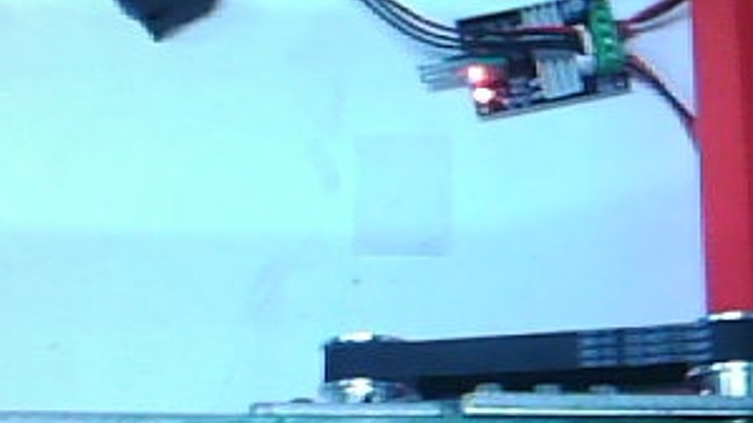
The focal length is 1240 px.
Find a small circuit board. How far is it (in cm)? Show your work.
Position in the image: (509, 66)
Edges: (424, 77), (622, 38)
Size in the image = sqrt((622 - 424)**2 + (77 - 38)**2) = 202 px
Actual size ~ 6.3 cm
Depth = focal length * actual size / size in the image = 1240 * 6.3 / 202 = 38.7 cm
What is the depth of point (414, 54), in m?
0.395
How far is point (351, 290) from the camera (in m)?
0.373
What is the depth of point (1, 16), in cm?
40.1
